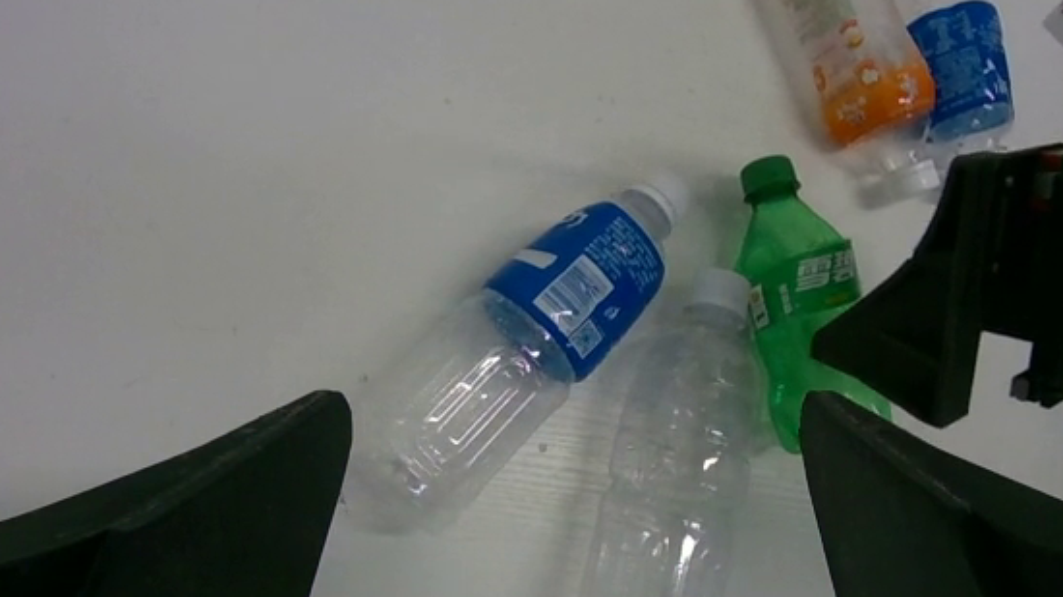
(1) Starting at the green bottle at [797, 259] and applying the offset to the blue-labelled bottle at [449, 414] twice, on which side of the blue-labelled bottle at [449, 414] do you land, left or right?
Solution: Left.
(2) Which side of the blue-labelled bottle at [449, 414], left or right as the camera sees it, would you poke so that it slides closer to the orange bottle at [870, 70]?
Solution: Left.
